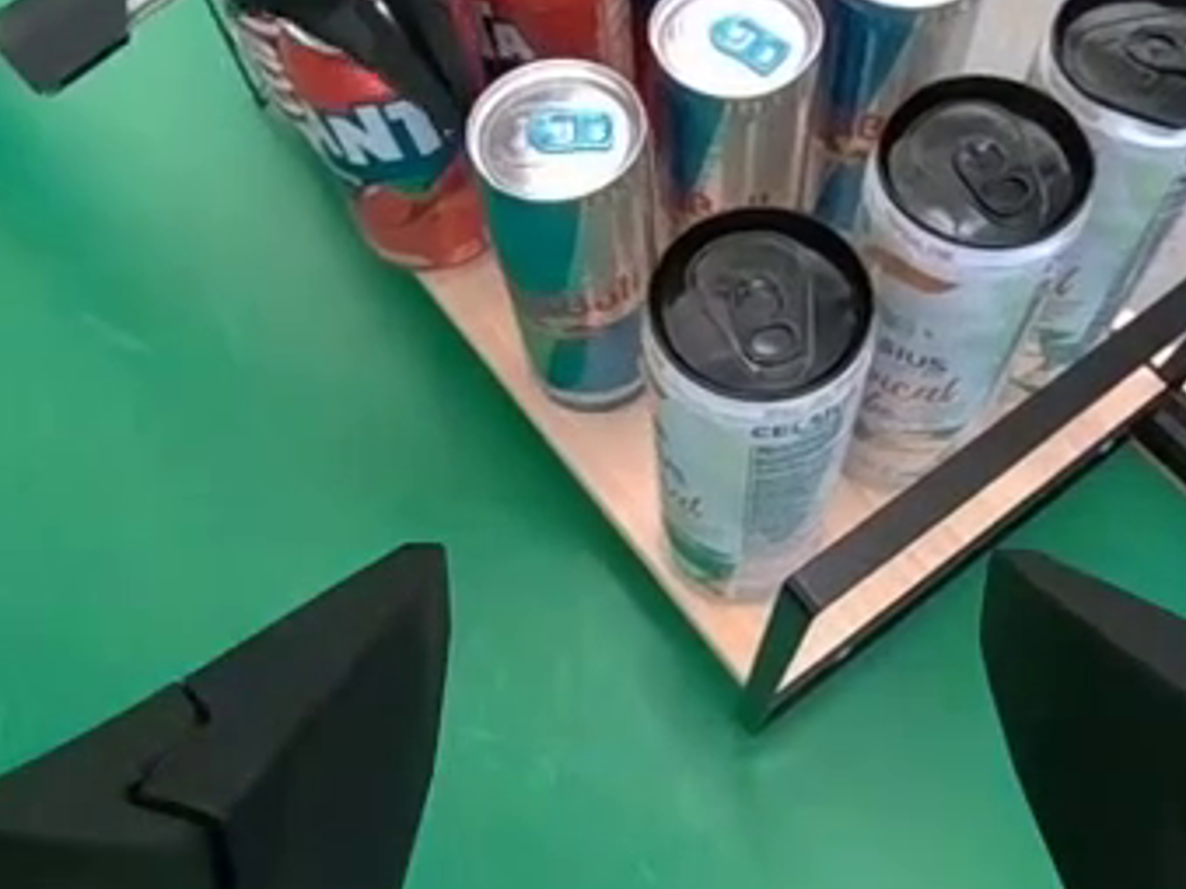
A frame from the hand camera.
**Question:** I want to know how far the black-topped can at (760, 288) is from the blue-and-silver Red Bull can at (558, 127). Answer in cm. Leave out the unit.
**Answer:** 9.8

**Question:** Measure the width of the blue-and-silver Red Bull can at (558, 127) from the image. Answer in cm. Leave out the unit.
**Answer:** 5.0

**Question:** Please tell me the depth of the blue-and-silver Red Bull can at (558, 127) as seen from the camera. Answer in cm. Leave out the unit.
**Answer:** 33.5

